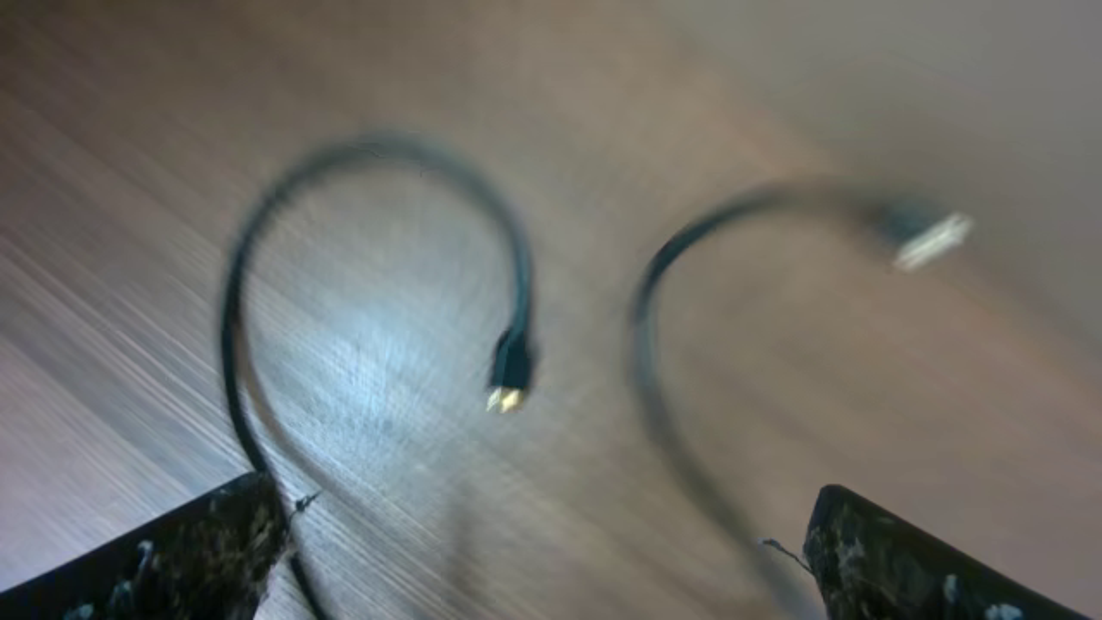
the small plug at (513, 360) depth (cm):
23
